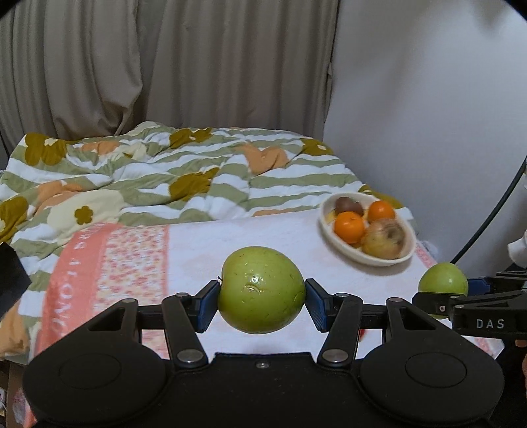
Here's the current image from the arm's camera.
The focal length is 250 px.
Width-wise, the green fruit at column 262, row 293 comes in at 4.7 cm.
The distance from the camera to the green apple at column 443, row 277 is 16.6 cm.
